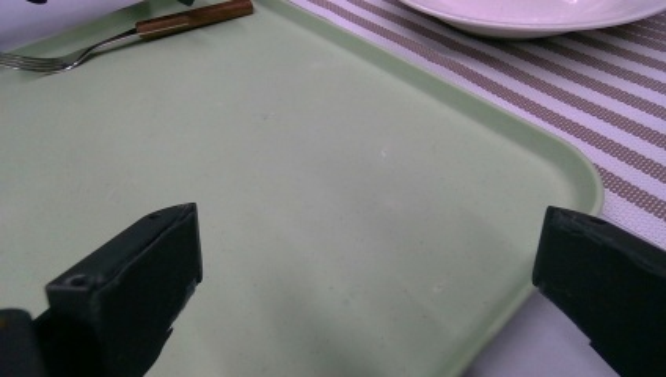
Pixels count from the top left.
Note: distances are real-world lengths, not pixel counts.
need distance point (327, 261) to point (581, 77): 7.9 inches
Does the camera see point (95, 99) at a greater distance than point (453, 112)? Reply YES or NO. YES
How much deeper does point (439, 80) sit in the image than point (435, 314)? 2.9 inches
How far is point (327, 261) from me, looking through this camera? 5.8 inches
